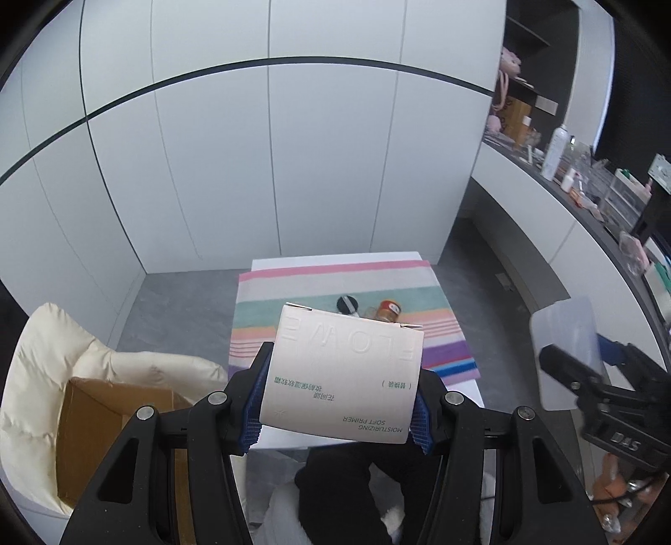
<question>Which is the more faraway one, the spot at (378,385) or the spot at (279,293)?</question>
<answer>the spot at (279,293)</answer>
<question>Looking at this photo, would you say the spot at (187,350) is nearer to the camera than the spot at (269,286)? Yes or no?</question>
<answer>no</answer>
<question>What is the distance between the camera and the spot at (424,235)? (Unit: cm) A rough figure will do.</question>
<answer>approx. 129cm</answer>
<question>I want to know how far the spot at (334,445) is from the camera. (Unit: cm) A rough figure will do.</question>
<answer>approx. 45cm</answer>
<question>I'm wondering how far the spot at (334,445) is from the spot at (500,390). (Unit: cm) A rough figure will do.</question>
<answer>approx. 93cm</answer>
